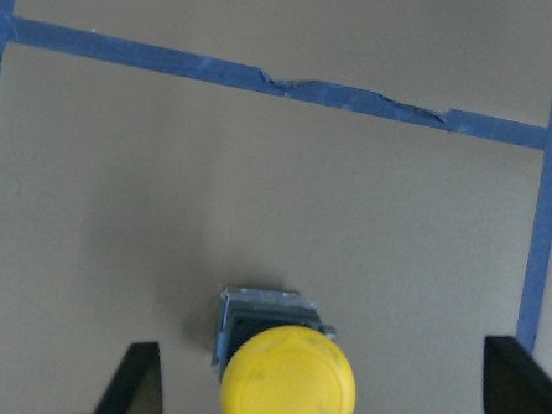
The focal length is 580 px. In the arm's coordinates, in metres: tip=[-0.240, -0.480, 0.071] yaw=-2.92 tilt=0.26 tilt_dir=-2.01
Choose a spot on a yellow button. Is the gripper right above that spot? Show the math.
Yellow button: at (286, 387)
Where the gripper would land: (315, 352)
Error right in the image ≈ -0.008 m
Error up in the image ≈ -0.009 m
Image right, in the arm's axes = (cos(yaw), sin(yaw)) = (cos(-2.92), sin(-2.92)) = (-0.976, -0.220)
Image up, in the arm's axes = (-sin(yaw), cos(yaw)) = (0.220, -0.976)
Move = error right × image right + error up × image up = -0.008 × (-0.976, -0.220) + (-0.009) × (0.220, -0.976) = (0.006, 0.011) m
New position = tip + move = (-0.240, -0.480) + (0.006, 0.011) = (-0.234, -0.469) m
Length of the move = √(0.006² + 0.011²) = 0.013 m
Lined up (within 0.02 m)? 0.013 < 0.02, so yes
